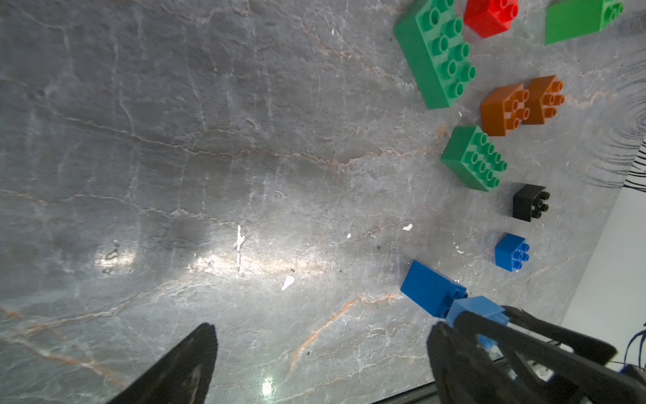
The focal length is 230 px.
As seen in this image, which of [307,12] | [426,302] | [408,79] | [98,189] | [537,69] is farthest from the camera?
[537,69]

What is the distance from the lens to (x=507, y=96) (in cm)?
19.6

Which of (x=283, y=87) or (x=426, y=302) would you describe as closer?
(x=283, y=87)

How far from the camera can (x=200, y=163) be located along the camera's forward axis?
0.387 ft

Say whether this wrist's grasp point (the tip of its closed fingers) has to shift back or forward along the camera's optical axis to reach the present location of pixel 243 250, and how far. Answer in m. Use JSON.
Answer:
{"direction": "forward", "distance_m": 0.044}

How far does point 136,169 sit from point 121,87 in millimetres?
33

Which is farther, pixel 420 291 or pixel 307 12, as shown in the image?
pixel 420 291

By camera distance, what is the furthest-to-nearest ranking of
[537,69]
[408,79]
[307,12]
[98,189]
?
1. [537,69]
2. [408,79]
3. [307,12]
4. [98,189]

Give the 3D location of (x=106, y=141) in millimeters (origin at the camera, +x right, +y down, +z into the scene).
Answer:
(-95, -26, 99)

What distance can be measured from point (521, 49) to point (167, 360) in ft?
1.113

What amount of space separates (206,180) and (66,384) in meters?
0.119

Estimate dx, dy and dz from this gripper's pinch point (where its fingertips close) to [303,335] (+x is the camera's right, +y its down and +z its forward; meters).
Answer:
(-0.013, 0.046, 0.083)

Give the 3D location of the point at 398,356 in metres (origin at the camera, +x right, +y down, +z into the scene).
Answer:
(0.086, 0.156, 0.248)

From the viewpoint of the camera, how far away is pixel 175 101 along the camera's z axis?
0.352 ft

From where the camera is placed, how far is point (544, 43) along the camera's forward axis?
0.764 feet

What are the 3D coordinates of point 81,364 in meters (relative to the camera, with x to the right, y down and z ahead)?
(-0.122, 0.076, 0.115)

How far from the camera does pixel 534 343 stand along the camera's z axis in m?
0.131

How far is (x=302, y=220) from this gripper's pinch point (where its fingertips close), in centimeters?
7.2

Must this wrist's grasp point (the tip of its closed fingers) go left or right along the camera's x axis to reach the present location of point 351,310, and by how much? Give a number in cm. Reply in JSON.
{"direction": "right", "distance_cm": 2.7}

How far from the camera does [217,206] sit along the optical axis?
127mm

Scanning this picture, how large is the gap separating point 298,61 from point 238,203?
8.3 cm

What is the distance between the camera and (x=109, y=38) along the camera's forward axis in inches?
3.64

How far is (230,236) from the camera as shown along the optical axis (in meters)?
0.134

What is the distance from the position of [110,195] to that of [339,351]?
0.644ft

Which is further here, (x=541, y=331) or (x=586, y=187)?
(x=586, y=187)

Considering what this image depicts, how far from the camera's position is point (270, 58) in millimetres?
121

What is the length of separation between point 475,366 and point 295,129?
12.7 cm
